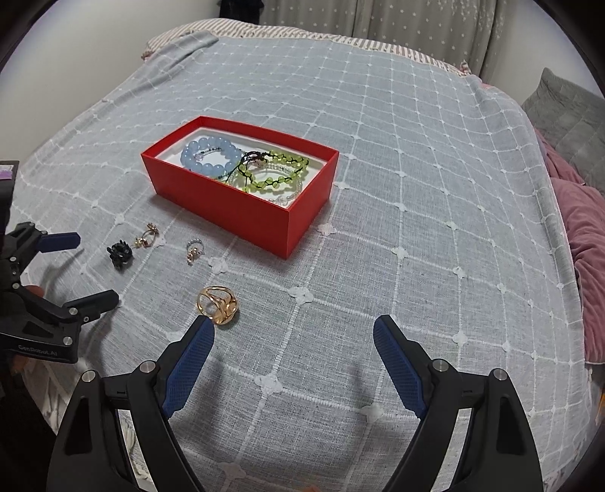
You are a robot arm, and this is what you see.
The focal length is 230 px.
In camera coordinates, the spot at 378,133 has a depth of 348 mm.
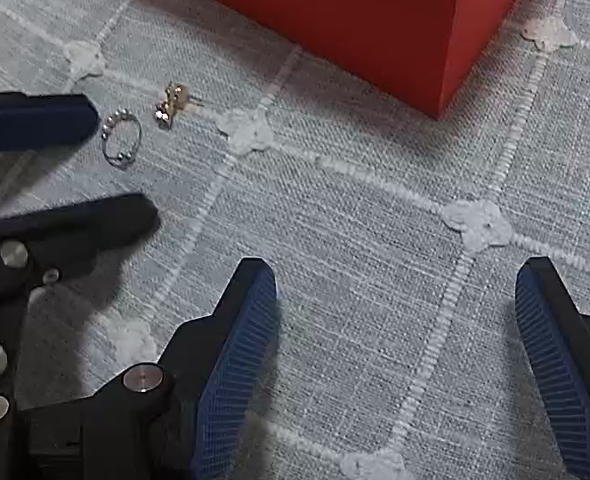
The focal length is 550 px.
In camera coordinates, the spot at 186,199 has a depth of 155 mm.
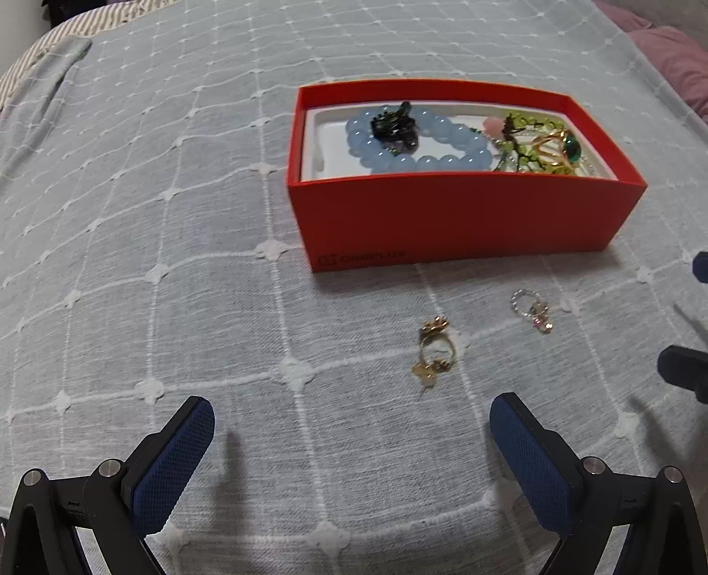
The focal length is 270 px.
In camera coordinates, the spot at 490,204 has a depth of 124 mm.
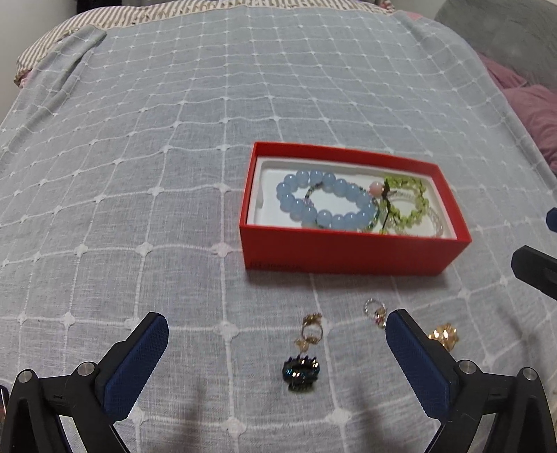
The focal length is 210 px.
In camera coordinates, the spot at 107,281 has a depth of 181 mm.
